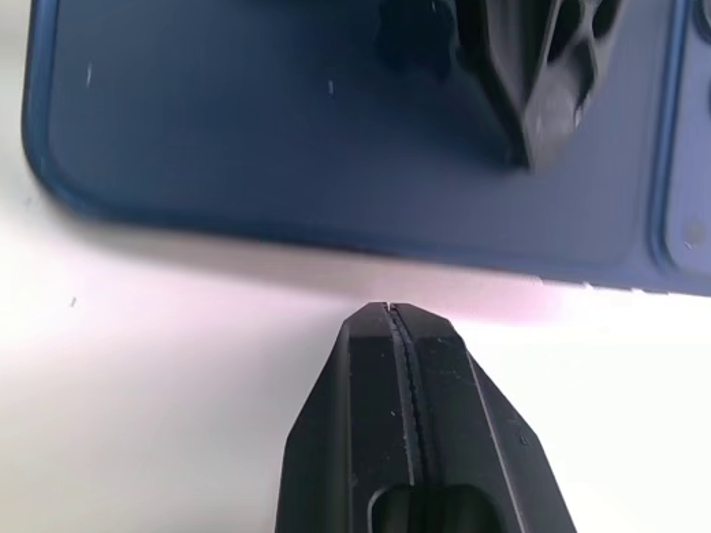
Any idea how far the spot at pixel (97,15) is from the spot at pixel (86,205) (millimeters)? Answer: Roughly 29 millimeters in a straight line.
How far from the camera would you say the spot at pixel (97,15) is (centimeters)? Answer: 8.1 centimeters.
